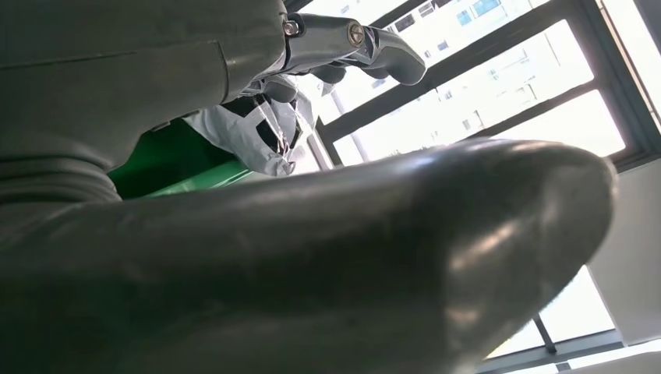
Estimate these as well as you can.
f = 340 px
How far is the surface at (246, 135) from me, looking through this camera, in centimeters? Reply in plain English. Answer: Maybe 30.8 cm.
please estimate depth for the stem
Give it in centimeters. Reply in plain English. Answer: I don't see any stem in this image.
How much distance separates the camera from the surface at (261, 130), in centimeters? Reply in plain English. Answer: That's 31.1 cm.
